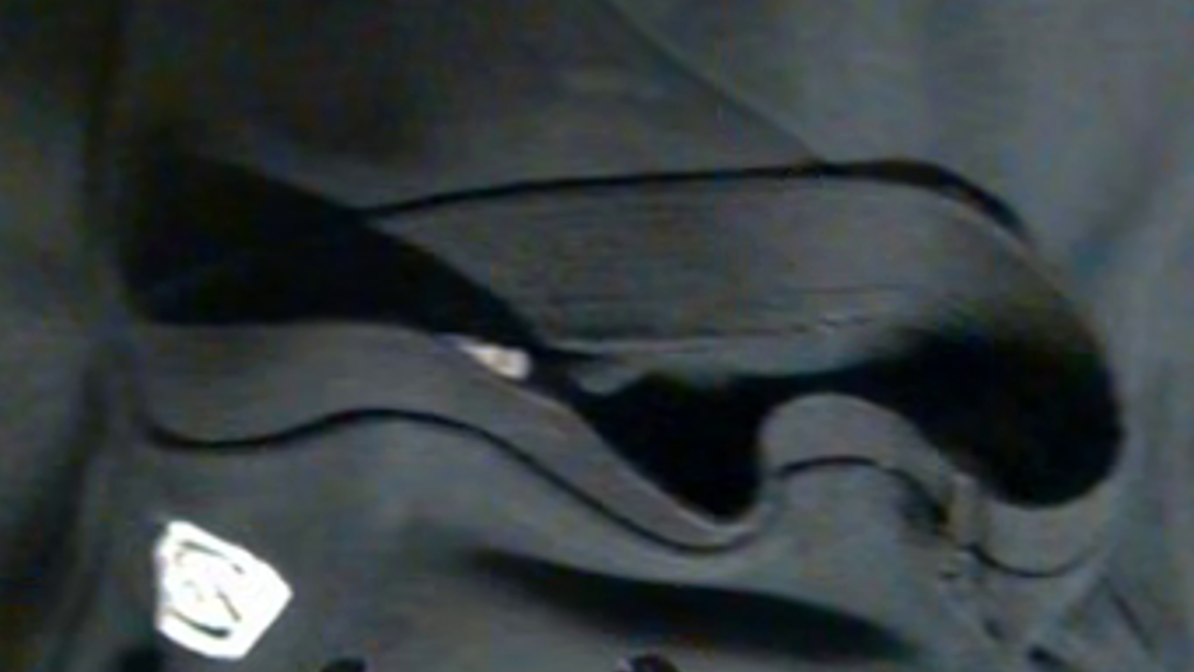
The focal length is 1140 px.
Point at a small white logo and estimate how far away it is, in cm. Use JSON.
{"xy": [222, 593], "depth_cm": 13.9}
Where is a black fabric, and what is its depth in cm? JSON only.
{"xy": [674, 43], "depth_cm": 16.8}
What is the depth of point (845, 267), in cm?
16.0
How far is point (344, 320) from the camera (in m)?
0.139
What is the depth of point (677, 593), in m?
0.163
